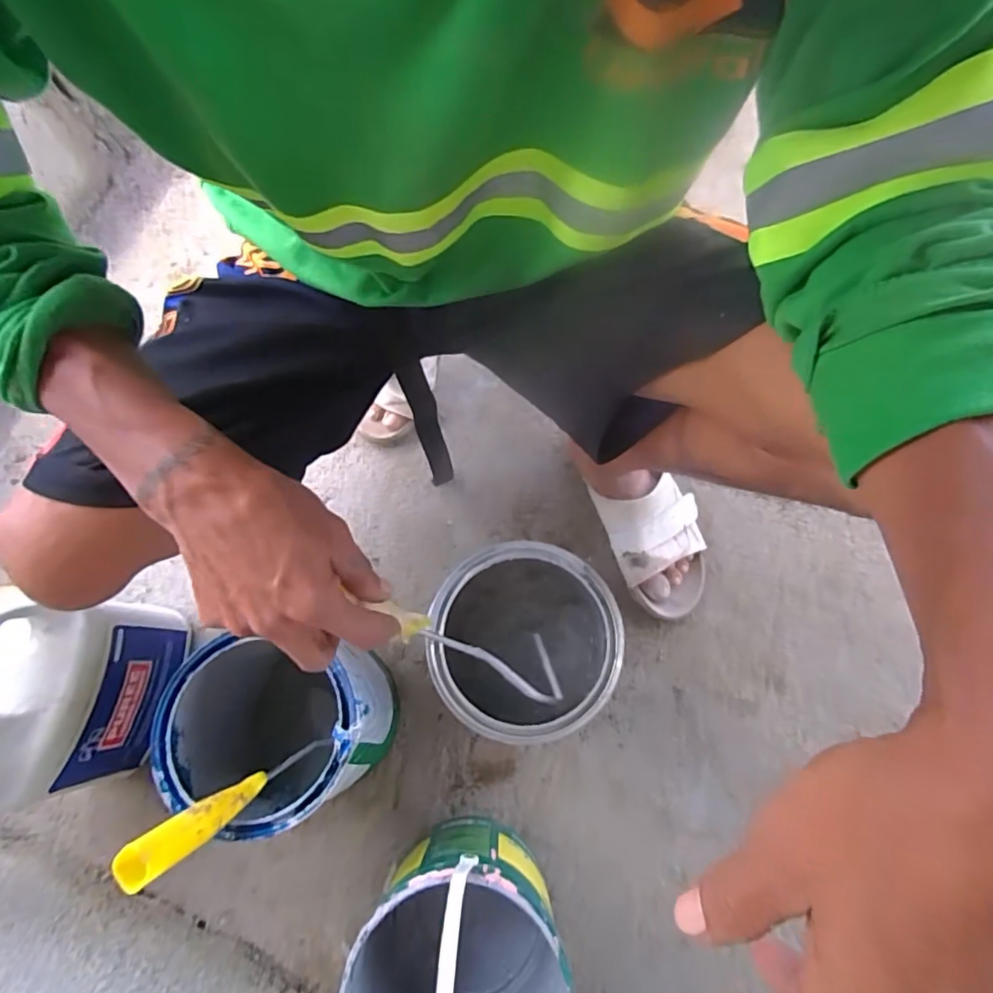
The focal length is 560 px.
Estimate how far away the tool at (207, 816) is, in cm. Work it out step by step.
Opposite edges: (121, 891), (329, 739)
Real size parallel to the image plane ≈ 20.8 cm
Size in the image = √((329 − 121)² + (891 − 739)²) = 258 px
Distance from the camera = focal length × real size / size in the image = 560 × 20.8 / 258 = 45.1 cm
